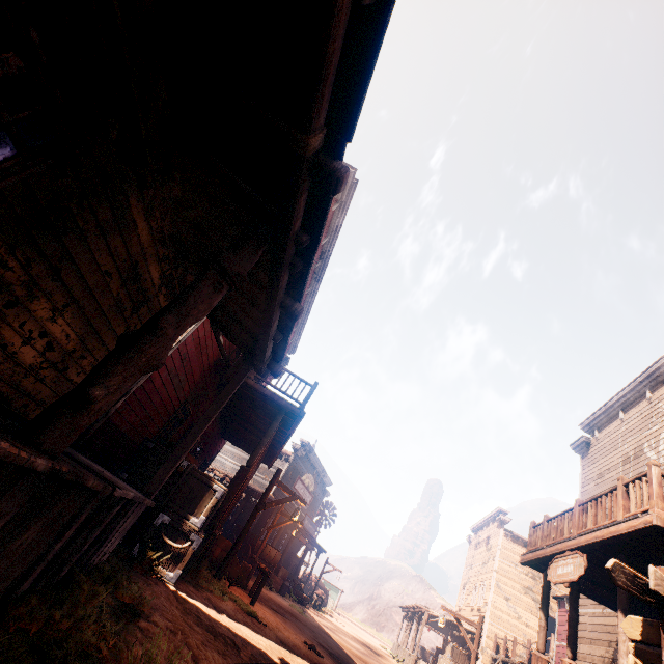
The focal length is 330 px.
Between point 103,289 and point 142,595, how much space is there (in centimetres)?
432

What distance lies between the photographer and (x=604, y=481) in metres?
13.6

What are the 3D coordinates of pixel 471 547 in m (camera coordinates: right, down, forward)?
(13.94, 21.50, 33.16)

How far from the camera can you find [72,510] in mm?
2648

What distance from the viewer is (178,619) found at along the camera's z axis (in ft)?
15.3

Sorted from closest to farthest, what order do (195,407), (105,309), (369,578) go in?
1. (105,309)
2. (195,407)
3. (369,578)

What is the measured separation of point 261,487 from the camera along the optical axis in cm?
2412

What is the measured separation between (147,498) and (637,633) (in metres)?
6.59

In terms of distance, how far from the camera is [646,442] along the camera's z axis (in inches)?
471

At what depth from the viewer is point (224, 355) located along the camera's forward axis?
19.7 ft

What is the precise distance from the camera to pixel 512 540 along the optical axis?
26.0 m

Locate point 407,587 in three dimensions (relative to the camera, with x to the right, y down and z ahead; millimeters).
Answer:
(15279, 51948, 67438)

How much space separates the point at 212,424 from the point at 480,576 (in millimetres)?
26747

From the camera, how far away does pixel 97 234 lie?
3791 millimetres

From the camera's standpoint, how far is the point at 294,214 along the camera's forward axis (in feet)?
9.70

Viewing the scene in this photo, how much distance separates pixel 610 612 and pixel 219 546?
1315cm

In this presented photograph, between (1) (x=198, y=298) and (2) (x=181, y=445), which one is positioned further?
(2) (x=181, y=445)

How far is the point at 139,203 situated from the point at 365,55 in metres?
3.27

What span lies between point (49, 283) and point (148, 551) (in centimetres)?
522

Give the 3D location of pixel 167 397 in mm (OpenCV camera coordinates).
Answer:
(-4272, 1712, 8625)

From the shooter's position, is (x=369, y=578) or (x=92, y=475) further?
(x=369, y=578)

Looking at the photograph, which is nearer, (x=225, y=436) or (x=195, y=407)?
(x=195, y=407)

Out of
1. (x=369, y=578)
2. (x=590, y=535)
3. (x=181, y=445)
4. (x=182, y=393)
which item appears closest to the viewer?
(x=181, y=445)
